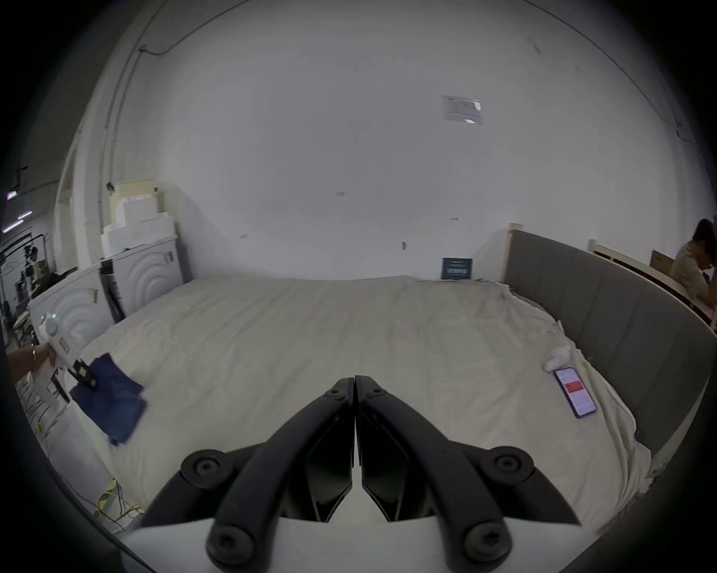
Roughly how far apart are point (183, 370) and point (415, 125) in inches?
55.09

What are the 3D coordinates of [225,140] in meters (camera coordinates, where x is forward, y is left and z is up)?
(0.977, 0.860, 0.952)

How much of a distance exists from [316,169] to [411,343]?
977 millimetres

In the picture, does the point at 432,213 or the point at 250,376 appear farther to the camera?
the point at 432,213

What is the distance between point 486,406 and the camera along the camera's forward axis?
1.158 ft

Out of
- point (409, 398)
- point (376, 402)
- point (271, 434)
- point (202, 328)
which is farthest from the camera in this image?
point (202, 328)

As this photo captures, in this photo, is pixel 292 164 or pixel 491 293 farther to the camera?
pixel 292 164

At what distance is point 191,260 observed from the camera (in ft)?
4.354

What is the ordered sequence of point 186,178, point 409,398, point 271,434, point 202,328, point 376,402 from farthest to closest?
point 186,178 → point 202,328 → point 409,398 → point 271,434 → point 376,402

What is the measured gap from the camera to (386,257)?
1.141m

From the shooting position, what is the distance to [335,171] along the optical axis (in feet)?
3.310

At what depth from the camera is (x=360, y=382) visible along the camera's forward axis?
9.8cm

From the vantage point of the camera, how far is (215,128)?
0.945 meters

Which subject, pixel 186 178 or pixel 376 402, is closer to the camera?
pixel 376 402

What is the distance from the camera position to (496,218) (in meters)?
0.973

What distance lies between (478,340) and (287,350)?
0.563 meters

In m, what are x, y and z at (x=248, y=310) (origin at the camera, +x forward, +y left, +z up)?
(0.798, 0.456, -0.098)

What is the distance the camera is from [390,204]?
1.038 metres

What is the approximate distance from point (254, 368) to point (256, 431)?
19.5cm

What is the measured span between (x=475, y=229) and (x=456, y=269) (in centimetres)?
25.0

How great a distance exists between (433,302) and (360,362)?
0.445 metres

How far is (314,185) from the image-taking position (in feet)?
3.441

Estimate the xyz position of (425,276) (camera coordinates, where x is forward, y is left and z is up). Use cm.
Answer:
(115.0, -37.4, 5.7)
